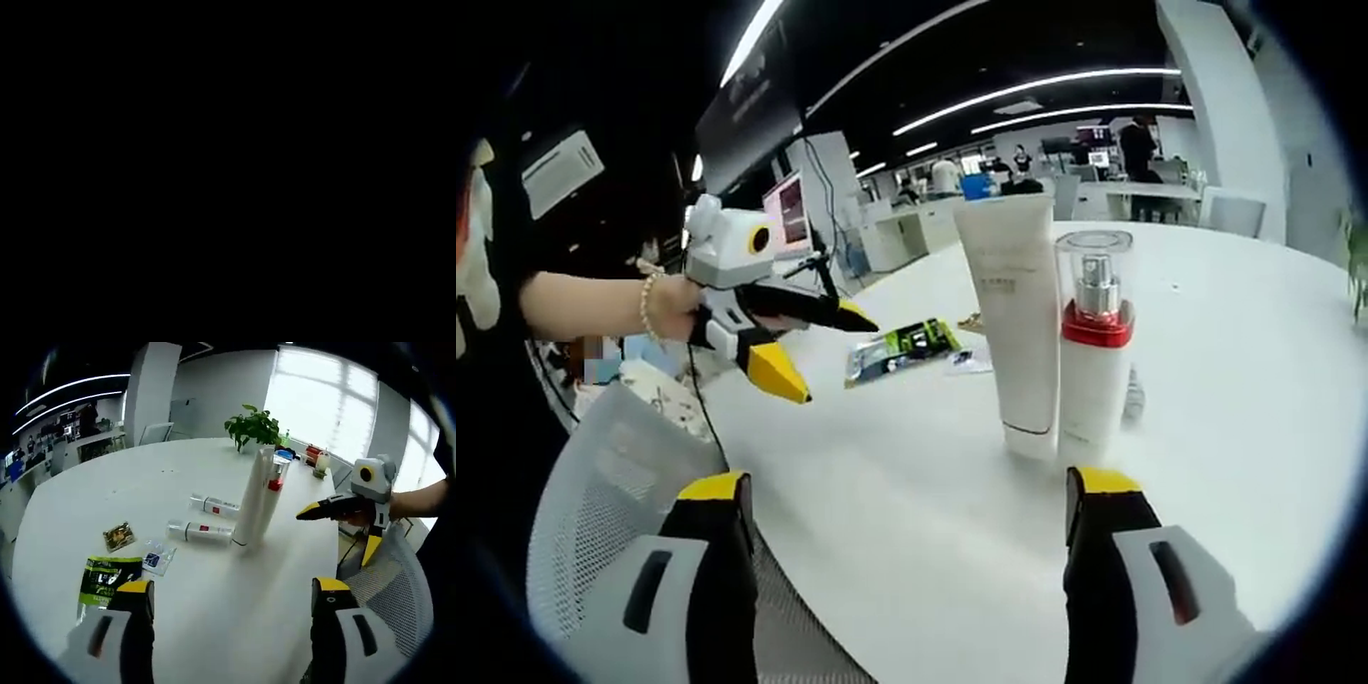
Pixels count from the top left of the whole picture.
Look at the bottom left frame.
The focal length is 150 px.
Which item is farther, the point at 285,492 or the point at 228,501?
the point at 285,492

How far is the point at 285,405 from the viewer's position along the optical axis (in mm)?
1835

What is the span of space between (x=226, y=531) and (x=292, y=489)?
0.432 m

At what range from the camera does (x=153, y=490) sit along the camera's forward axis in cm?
39.5

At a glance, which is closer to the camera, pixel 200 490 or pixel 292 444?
pixel 200 490

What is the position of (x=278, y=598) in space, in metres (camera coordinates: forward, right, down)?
(0.201, 0.075, 0.136)

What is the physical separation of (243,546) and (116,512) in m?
0.310

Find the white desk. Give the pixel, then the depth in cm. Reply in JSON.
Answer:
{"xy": [107, 477], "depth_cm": 41.6}

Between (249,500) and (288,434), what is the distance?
5.425 ft

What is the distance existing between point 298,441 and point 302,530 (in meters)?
2.178

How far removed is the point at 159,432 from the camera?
1045 mm

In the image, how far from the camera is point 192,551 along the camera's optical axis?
0.255 metres

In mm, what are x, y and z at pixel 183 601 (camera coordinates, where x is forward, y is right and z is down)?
(175, -66, 125)

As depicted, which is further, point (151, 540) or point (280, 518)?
point (280, 518)

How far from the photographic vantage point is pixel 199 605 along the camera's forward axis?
0.579 feet

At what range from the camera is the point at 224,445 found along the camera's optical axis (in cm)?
110.8

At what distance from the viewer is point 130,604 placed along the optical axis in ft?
0.197

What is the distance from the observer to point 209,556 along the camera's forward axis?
25.1 cm
